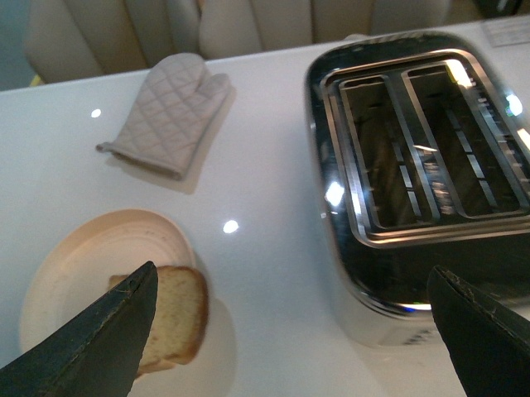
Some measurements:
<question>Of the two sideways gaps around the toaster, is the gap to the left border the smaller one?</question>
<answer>no</answer>
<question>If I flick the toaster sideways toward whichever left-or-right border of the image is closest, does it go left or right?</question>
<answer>right</answer>
